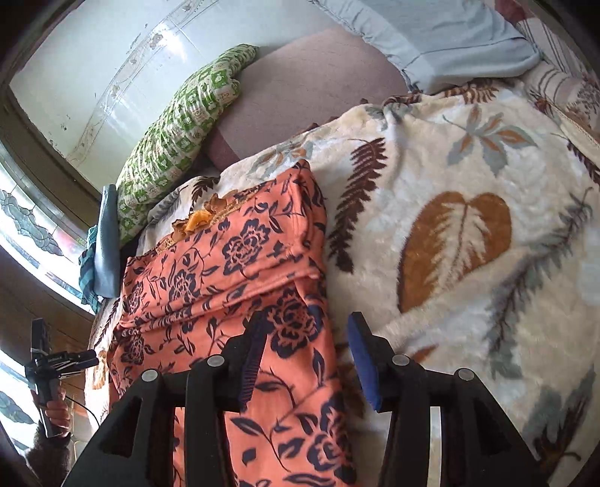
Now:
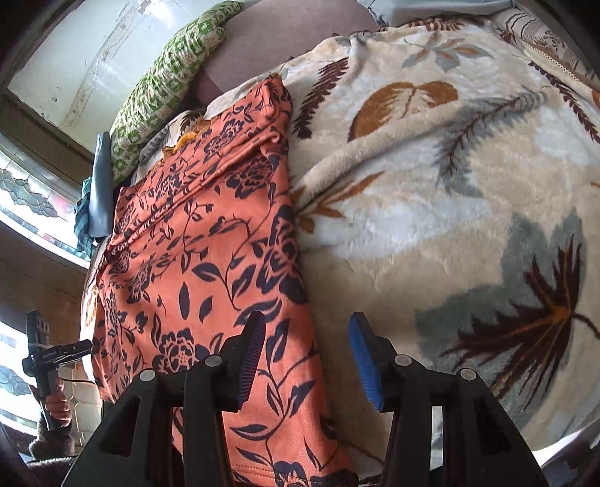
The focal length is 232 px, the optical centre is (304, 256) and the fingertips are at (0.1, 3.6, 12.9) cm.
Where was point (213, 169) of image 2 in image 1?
[239, 294]
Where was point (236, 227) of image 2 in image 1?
[278, 390]
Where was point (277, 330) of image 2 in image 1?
out of view
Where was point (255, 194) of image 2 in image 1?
[296, 356]
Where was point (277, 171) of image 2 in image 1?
[322, 336]
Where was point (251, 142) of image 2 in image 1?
[284, 273]
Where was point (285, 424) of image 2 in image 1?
out of view
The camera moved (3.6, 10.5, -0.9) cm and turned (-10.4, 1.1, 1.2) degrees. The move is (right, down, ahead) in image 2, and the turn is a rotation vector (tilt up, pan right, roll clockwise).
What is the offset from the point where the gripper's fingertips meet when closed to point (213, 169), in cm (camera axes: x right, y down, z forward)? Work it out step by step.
Same point in image 1: (239, 294)
Lens distortion: too large to triangulate
Depth ≈ 25.3 cm
Right of the camera ≈ -11.1 cm
Down from the camera ≈ -10.6 cm
From the fingertips = (right, down, depth) - fingertips = (-11.1, -10.6, 25.3) - (0.1, 3.6, 12.9) = (-11.2, -14.2, 12.4) cm
Is that point where the fingertips would close? no
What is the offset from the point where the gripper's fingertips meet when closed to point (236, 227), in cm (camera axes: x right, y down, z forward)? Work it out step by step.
Same point in image 1: (278, 390)
Lens distortion: too large to triangulate
Depth ≈ 19.4 cm
Right of the camera ≈ -5.9 cm
Down from the camera ≈ -2.5 cm
From the fingertips = (right, down, depth) - fingertips = (-5.9, -2.5, 19.4) - (0.1, 3.6, 12.9) = (-6.0, -6.1, 6.5) cm
Is that point where the fingertips would close? no
